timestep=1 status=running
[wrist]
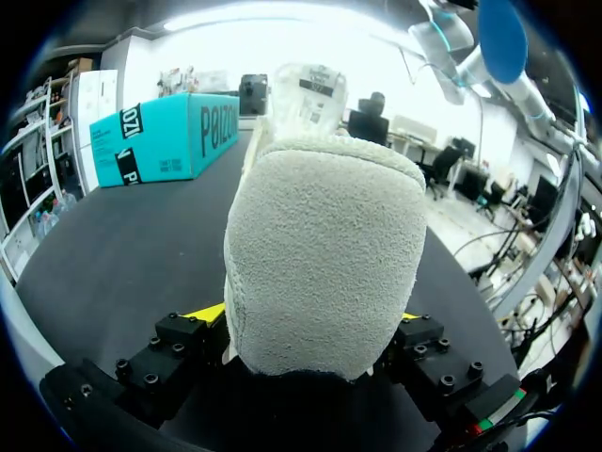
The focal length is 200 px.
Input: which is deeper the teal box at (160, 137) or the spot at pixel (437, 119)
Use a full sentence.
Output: Looking at the teal box at (160, 137) and the spot at pixel (437, 119), the one further back is the spot at pixel (437, 119).
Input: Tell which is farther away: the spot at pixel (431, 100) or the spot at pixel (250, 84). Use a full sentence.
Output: Depth comparison of the spot at pixel (431, 100) and the spot at pixel (250, 84): the farther is the spot at pixel (431, 100).
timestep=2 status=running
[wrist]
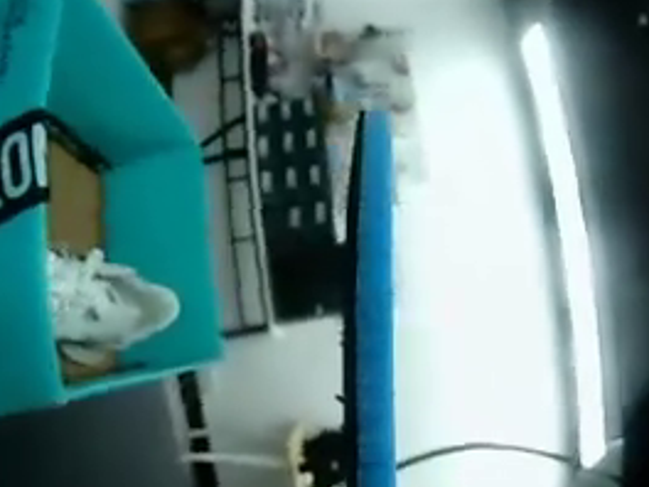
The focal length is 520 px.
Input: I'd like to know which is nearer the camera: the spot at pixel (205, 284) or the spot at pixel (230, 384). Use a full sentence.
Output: Comparing the spot at pixel (205, 284) with the spot at pixel (230, 384), the nearer to the camera is the spot at pixel (205, 284).
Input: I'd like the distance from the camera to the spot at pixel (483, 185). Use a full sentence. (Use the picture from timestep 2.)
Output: The camera depth at the spot at pixel (483, 185) is 3.24 m.
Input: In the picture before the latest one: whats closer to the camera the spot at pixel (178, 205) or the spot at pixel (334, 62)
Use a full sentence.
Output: The nearer to the camera, of the spot at pixel (178, 205) and the spot at pixel (334, 62), is the spot at pixel (178, 205).
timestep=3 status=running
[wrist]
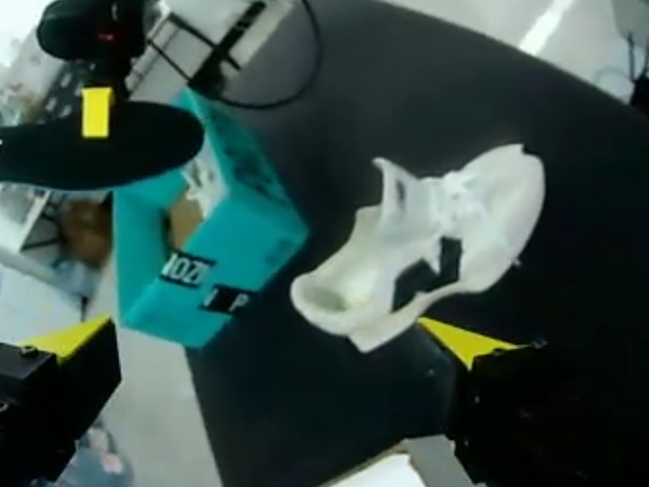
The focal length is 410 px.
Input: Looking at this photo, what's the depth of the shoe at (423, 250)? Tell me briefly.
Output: The camera depth at the shoe at (423, 250) is 0.38 m.
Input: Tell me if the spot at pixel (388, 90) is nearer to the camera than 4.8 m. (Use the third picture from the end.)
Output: yes
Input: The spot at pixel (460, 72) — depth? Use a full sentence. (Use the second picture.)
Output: In camera coordinates, the spot at pixel (460, 72) has a depth of 3.40 m.
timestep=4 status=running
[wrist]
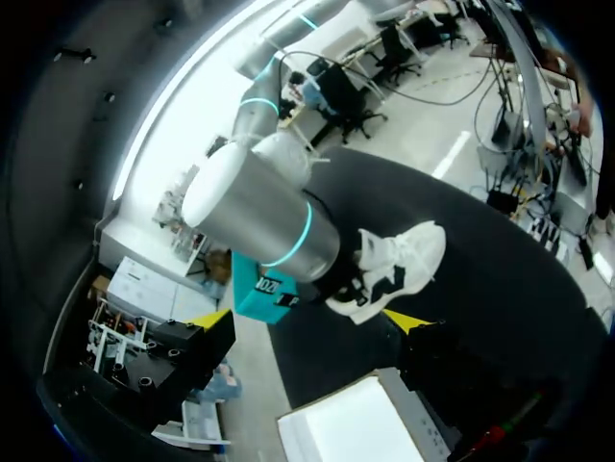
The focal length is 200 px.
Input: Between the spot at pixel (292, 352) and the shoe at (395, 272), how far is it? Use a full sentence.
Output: The shoe at (395, 272) and the spot at pixel (292, 352) are 0.39 m apart.
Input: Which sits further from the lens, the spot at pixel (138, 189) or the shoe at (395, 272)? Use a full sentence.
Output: From the camera's viewpoint, the farther of the shoe at (395, 272) and the spot at pixel (138, 189) is the spot at pixel (138, 189).
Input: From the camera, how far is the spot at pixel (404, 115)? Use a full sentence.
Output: The spot at pixel (404, 115) is at a depth of 1.86 m.
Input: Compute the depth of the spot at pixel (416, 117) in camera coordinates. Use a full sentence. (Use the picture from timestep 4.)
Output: As far as I can tell, the spot at pixel (416, 117) is 1.69 m from the camera.
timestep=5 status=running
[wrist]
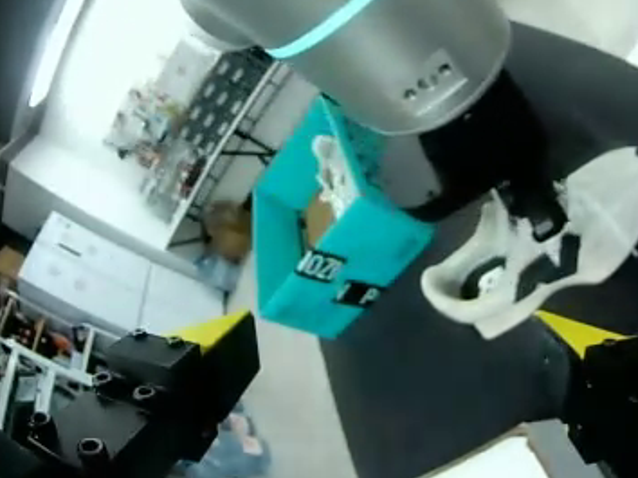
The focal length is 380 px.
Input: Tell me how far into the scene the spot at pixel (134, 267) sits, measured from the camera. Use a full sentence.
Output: Relative to the camera, the spot at pixel (134, 267) sits at a depth of 3.13 m.
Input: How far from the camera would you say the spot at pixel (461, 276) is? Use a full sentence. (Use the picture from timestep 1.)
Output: The spot at pixel (461, 276) lies at roughly 0.18 m from the camera.
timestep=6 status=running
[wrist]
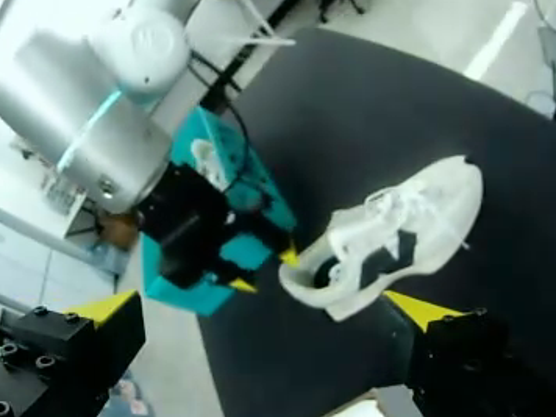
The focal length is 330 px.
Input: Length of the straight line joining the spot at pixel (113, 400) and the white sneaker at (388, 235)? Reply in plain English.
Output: Straight-line distance, the spot at pixel (113, 400) to the white sneaker at (388, 235): 2.28 m.
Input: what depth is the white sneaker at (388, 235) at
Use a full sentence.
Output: The image puts the white sneaker at (388, 235) at a depth of 0.36 m.
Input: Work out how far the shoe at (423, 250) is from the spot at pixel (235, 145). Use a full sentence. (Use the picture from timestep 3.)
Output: A string stretched from the shoe at (423, 250) to the spot at pixel (235, 145) would measure 0.43 m.
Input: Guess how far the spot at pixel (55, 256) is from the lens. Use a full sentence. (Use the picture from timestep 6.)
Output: In camera coordinates, the spot at pixel (55, 256) has a depth of 2.79 m.
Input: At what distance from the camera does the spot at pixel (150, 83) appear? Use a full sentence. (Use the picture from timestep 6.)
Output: From the lens, the spot at pixel (150, 83) is about 0.31 m away.
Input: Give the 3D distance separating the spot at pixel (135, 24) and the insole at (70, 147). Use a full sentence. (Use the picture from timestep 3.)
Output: Going straight from the spot at pixel (135, 24) to the insole at (70, 147) covers 0.14 m.
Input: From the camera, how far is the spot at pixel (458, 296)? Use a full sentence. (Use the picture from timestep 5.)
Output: The spot at pixel (458, 296) has a depth from the camera of 0.41 m.
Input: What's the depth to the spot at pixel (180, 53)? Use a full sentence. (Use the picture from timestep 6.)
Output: The z-distance from the camera to the spot at pixel (180, 53) is 0.32 m.
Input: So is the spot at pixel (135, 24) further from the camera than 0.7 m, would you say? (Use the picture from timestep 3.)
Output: no
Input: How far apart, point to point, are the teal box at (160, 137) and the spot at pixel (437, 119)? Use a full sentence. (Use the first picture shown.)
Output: The spot at pixel (437, 119) lies at a distance from the teal box at (160, 137) of about 4.35 m.
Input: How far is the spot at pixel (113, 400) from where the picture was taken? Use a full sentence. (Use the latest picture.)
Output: The range from the camera to the spot at pixel (113, 400) is 1.77 m.
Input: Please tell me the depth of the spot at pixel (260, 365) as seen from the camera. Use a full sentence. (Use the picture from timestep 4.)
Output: The distance between the lens and the spot at pixel (260, 365) is 1.71 m.
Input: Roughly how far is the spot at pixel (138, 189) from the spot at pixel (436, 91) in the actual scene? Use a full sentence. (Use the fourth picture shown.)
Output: distance from the spot at pixel (138, 189) to the spot at pixel (436, 91) is roughly 4.66 m
